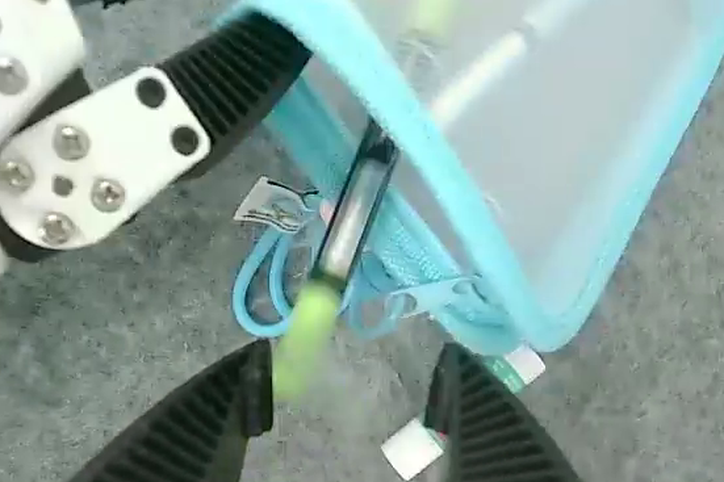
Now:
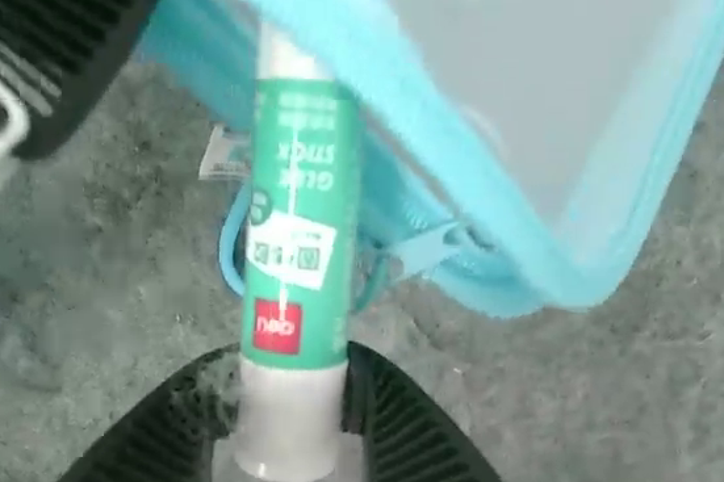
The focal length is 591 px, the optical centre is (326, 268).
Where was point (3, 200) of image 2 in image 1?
hidden
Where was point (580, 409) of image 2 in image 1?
hidden
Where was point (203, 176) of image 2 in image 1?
[236, 220]
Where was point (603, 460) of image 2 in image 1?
out of view
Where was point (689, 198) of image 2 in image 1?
[634, 296]
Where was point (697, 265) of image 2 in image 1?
[637, 354]
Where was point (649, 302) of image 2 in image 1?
[596, 382]
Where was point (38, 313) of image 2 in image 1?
[55, 328]
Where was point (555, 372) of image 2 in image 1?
hidden
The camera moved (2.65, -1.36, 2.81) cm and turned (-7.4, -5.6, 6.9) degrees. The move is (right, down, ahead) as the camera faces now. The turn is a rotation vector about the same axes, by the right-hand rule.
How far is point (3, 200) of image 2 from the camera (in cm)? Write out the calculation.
In image 1: hidden, so can't triangulate
Depth ~ 22.4 cm
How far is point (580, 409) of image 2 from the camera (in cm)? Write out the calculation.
In image 1: hidden, so can't triangulate
Depth ~ 26.3 cm
